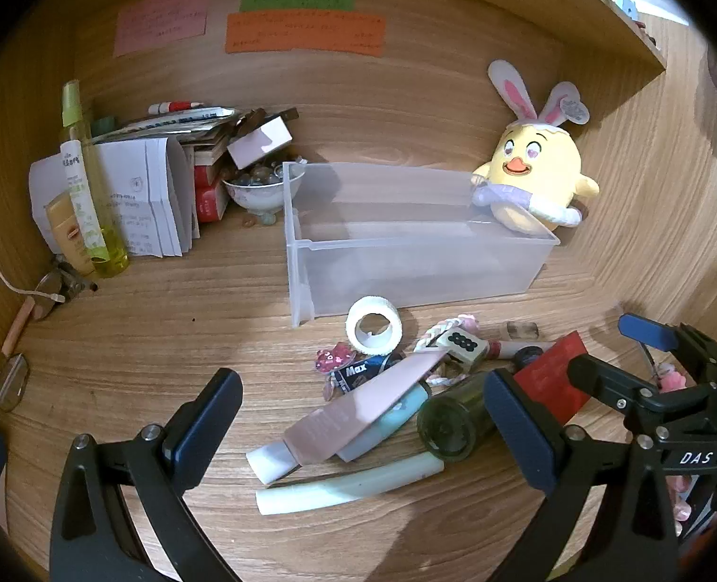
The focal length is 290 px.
Prompt: How far off is point column 183, row 287 from whoever took this picture? In centimeters, please. Return JSON.
Response: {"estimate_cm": 24.2}

Prompt: Which is nearer in depth, point column 563, row 296 or point column 395, row 329? Return JSON.
Response: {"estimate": "point column 395, row 329"}

Prompt: Point column 141, row 392 further away than point column 557, row 134? Return JSON.
Response: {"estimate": false}

Prompt: Point column 262, row 390 and point column 231, row 253: which is further from the camera? Return JSON.
Response: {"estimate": "point column 231, row 253"}

